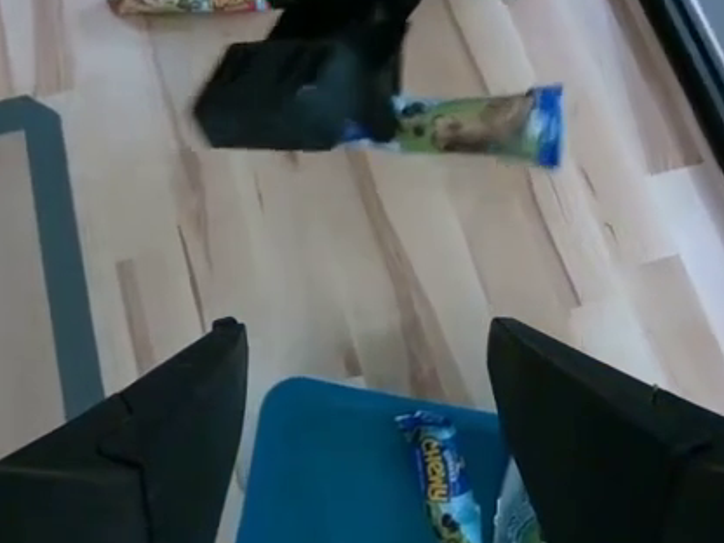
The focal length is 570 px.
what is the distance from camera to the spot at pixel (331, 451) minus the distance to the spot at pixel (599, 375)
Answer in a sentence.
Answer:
It's 253 millimetres farther away.
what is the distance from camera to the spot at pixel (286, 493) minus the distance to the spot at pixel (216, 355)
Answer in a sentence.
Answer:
It's 241 millimetres farther away.
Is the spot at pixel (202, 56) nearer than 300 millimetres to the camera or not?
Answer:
nope
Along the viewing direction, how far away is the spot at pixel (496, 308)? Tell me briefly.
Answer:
Looks like 362 millimetres.
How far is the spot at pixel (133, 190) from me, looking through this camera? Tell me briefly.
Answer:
About 362 millimetres.
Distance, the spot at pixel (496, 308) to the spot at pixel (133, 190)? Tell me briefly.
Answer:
Looks like 247 millimetres.
